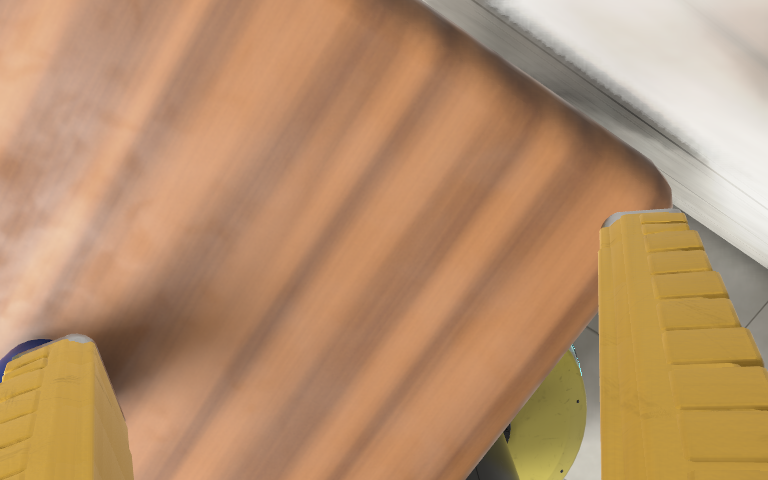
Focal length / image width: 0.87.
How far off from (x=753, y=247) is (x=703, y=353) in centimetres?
96.4

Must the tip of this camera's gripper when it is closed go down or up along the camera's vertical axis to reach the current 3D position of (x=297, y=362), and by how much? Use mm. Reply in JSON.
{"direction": "down", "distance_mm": 51}

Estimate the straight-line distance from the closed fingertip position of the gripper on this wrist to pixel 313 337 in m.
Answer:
0.230

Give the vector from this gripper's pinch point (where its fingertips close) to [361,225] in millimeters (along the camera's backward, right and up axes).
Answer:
(-205, -6, 29)

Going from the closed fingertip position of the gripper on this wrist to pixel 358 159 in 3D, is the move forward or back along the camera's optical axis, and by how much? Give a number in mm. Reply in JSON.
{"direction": "forward", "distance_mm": 194}

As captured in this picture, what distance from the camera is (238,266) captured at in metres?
0.377

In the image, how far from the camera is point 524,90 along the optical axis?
0.362 metres

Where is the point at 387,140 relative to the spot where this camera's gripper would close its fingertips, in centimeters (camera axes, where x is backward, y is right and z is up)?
(-19.2, 0.9, 7.4)

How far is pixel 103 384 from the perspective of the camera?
0.149m

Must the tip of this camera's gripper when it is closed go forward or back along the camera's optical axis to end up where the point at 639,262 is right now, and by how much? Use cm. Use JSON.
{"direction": "back", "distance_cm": 3.7}

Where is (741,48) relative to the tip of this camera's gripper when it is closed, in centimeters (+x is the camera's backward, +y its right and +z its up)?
(-1.0, 10.1, 7.1)

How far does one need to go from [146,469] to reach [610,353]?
1.243ft

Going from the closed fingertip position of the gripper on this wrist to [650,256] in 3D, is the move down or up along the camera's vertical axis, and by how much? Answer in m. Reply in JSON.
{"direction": "up", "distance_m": 0.018}

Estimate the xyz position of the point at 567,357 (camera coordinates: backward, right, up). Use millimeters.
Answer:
(-1028, 280, -179)

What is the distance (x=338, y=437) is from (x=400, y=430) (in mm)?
38

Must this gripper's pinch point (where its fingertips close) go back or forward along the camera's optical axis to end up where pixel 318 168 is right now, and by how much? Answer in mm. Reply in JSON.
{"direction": "forward", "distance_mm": 195}

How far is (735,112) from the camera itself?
9.82 inches

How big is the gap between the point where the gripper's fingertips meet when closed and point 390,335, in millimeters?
229

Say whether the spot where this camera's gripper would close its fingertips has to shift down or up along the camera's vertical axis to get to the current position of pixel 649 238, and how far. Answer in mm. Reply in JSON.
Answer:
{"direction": "up", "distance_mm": 21}

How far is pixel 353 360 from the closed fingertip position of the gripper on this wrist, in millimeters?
236
